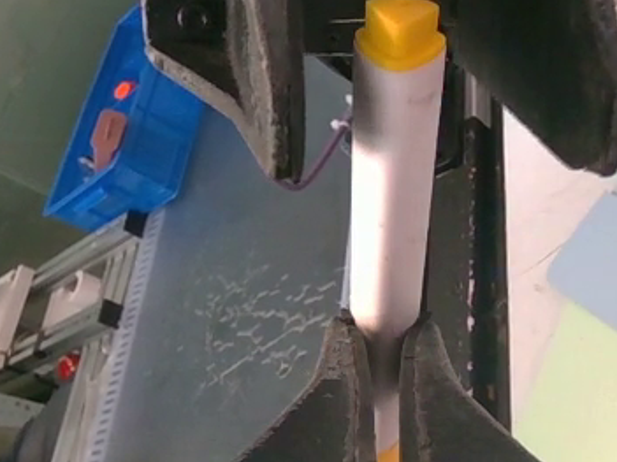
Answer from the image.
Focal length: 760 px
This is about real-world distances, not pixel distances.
1. Please compute the straight-line distance between point x=97, y=104 and point x=41, y=164.
about 82.3 centimeters
2. Which is further off, point x=176, y=262 or point x=194, y=60?
point x=176, y=262
3. When you look at this picture and think about how far things are from the camera, which would you say is nearer, point x=32, y=364 or point x=210, y=327?
point x=210, y=327
4. how about point x=491, y=382, is it farther than 110 centimeters from the camera
Answer yes or no.
no
5. Can you estimate how far point x=176, y=262 is from point x=194, y=60?
about 70.3 centimeters
6. Estimate how far from the lens point x=41, y=164 is.
about 183.2 centimeters
